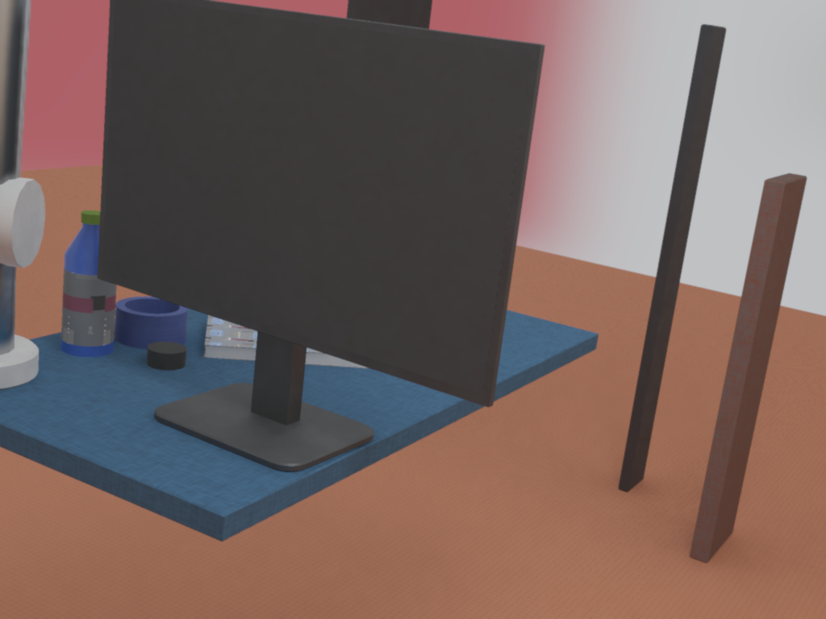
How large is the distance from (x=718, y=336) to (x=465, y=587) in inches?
109.33

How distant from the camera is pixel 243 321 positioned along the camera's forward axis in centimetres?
130.4

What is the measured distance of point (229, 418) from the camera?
51.34 inches

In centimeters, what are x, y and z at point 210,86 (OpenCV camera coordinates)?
(-23.0, -25.3, 127.5)

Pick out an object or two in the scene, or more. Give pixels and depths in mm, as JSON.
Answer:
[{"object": "cap", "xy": [166, 355], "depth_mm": 1463}]

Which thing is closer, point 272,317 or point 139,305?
point 272,317

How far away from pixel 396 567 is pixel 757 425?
1.771m

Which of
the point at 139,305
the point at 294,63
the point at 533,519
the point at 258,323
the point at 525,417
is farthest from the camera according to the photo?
the point at 525,417

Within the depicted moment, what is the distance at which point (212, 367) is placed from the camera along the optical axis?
1.503 metres

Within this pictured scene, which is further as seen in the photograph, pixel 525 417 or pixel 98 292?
pixel 525 417

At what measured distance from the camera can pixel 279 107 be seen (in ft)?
4.017

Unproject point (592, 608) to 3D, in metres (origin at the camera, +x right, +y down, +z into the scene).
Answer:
(0.400, 0.668, 2.502)

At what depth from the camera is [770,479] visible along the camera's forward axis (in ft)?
11.110

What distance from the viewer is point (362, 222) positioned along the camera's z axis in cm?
118.6

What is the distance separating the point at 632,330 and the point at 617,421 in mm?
1244

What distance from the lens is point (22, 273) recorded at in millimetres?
4622

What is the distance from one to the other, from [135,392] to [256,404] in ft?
0.546

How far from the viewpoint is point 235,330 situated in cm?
160.9
